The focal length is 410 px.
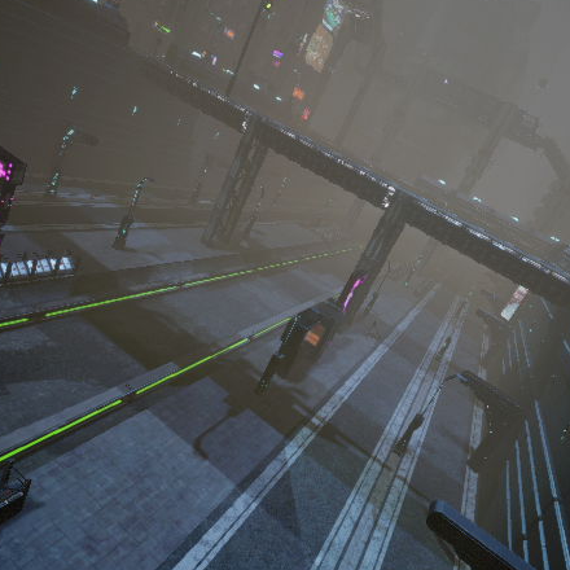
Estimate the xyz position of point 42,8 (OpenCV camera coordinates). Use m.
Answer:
(-16.59, -19.24, 29.78)

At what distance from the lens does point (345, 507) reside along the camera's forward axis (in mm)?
18028

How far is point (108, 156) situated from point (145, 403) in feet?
93.4

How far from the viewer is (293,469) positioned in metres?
18.8

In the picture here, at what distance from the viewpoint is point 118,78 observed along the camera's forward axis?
120 feet

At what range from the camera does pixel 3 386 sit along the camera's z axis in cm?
1839

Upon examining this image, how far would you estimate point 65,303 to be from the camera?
2333cm

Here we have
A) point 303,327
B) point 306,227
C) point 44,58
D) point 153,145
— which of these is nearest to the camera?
point 303,327

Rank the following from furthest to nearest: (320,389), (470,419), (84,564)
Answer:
(470,419)
(320,389)
(84,564)

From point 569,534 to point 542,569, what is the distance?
1344mm

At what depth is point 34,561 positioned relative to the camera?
1253cm

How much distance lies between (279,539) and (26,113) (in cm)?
3391

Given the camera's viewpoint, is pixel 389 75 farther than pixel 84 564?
Yes

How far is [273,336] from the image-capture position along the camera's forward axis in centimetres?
3016

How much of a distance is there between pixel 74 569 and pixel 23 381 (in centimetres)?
892

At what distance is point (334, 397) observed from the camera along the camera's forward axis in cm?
2490

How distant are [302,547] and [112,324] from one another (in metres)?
15.4

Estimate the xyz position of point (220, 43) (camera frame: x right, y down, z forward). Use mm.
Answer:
(-8675, -33863, 57401)

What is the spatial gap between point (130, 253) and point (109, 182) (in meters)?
14.9

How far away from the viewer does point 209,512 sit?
15.6m

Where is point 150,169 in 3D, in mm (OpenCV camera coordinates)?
(-13963, -12490, 45490)

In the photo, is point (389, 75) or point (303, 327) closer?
point (303, 327)

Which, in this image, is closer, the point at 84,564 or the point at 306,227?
the point at 84,564
